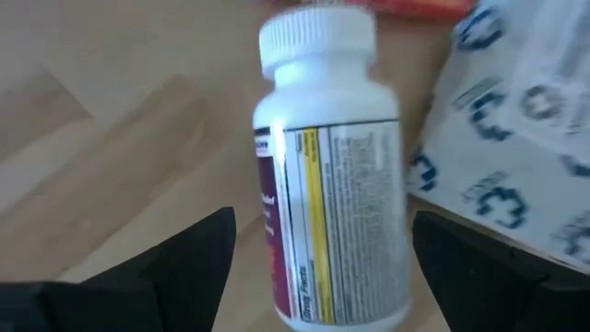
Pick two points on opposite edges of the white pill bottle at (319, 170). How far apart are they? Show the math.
Real size: about 6.0 cm
Edge pixels: (259, 175), (402, 164)
Size in the image = sqrt((402 - 259)^2 + (175 - 164)^2) = 143 px
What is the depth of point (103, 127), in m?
0.156
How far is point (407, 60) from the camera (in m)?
0.179
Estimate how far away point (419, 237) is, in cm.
10.0
